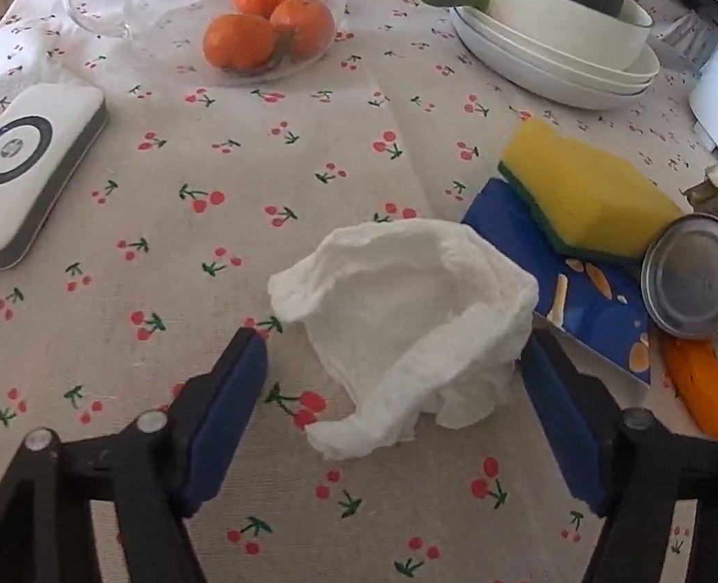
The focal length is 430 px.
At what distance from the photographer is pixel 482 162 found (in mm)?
198

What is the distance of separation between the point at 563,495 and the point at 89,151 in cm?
23.3

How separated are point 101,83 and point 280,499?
0.21 meters

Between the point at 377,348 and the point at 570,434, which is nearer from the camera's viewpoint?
the point at 570,434

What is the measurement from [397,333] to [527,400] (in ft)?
0.20

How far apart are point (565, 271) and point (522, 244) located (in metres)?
0.02

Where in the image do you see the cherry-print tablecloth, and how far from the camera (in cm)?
(273, 518), 10.7 cm

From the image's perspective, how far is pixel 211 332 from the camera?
131 millimetres

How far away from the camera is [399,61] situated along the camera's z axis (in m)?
0.23

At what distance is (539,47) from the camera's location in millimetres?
208

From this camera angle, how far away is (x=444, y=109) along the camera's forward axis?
214 mm

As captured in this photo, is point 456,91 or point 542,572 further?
point 456,91

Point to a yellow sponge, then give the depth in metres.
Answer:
[583, 194], 0.133 metres

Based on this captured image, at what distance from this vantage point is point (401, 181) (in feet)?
0.59

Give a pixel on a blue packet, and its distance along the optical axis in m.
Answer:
(590, 291), 0.142 m

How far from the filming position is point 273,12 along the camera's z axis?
201 mm

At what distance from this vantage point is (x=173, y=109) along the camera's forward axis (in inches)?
6.92

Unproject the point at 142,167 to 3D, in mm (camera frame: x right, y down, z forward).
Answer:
(-92, -48, 156)

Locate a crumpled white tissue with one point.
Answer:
(411, 304)

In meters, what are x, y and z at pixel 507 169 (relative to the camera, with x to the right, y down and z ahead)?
(0.063, -0.051, 0.167)

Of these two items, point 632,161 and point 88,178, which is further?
point 632,161
